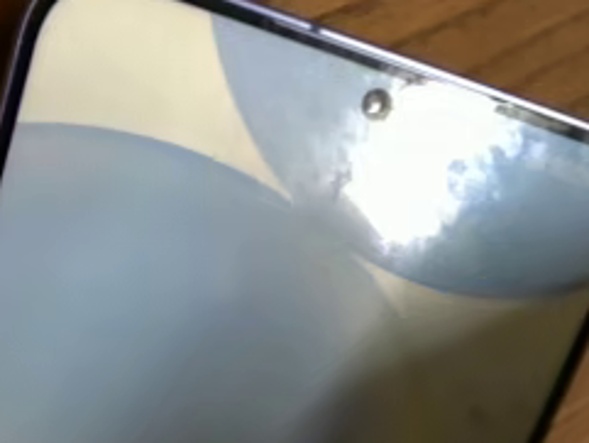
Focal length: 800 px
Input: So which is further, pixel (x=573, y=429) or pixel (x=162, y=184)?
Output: pixel (x=573, y=429)
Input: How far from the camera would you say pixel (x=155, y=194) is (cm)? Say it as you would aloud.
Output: nine centimetres
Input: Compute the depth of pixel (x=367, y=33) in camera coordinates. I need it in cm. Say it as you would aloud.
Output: eleven centimetres
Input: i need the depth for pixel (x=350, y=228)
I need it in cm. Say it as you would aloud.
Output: ten centimetres
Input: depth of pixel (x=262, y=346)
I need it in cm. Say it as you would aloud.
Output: ten centimetres
